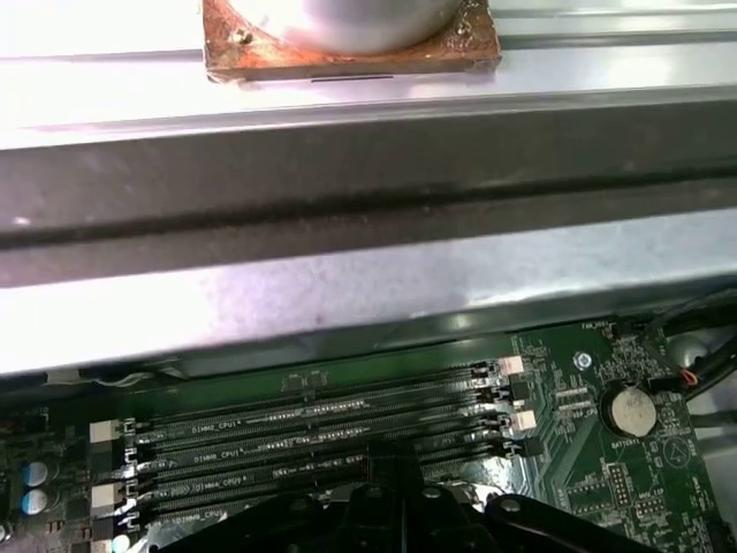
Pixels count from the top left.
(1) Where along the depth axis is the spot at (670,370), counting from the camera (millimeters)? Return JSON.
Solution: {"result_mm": 201}
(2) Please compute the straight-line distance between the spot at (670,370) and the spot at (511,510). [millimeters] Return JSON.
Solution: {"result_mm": 142}
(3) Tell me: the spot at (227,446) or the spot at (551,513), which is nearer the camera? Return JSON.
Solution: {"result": "spot at (551,513)"}
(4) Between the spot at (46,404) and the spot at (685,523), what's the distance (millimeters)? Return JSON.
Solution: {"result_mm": 256}
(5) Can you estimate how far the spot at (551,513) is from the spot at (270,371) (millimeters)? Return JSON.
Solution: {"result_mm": 109}
